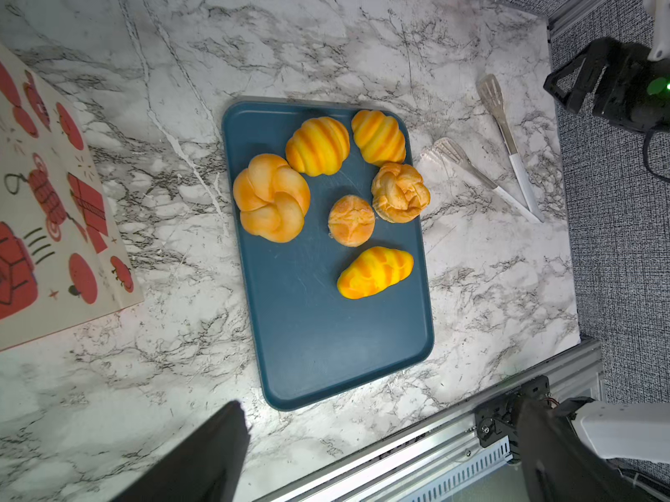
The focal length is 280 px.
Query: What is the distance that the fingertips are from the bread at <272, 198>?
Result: Approx. 300mm.
